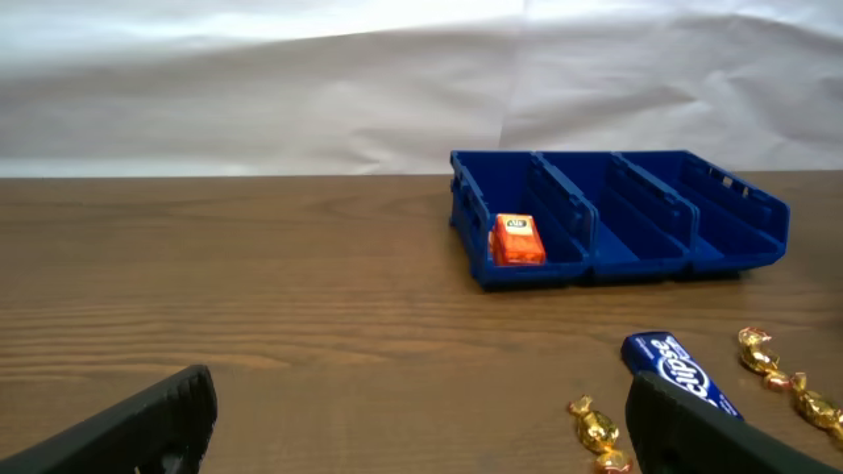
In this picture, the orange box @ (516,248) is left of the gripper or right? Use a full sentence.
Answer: In the photo, the orange box is found to the right of the gripper.
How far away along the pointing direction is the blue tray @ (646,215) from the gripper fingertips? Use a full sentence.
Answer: To be level with the blue tray @ (646,215), the gripper must still advance 0.348 m.
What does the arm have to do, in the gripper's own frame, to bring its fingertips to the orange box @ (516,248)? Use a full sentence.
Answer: In the end effector's own frame, reaching the orange box @ (516,248) takes a move of 0.077 m right, 0.107 m down and 0.278 m forward.
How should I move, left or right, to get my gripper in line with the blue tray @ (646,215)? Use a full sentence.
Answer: Relative to the gripper, the blue tray @ (646,215) is on the right.
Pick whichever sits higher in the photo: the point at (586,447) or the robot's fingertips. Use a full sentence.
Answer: In the photo, the robot's fingertips appear higher than the point at (586,447).
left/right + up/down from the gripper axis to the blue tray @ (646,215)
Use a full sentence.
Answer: The sideways and vertical offset from the gripper's axis to the blue tray @ (646,215) is 0.220 m right and 0.102 m down.
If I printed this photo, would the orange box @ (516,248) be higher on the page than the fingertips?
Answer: Yes.
